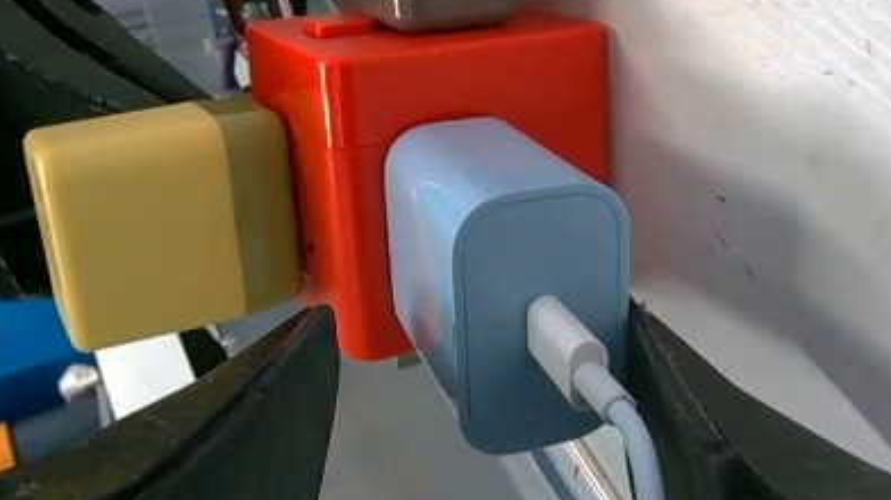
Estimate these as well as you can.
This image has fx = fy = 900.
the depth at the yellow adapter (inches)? The yellow adapter appears at a camera distance of 7in.
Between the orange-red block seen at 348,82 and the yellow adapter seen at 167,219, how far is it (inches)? The estimated distance from the orange-red block seen at 348,82 to the yellow adapter seen at 167,219 is 2in.
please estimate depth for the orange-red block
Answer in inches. The distance from the camera to the orange-red block comes out to 6in.
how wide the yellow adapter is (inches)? Edge to edge, the yellow adapter spans 2in.
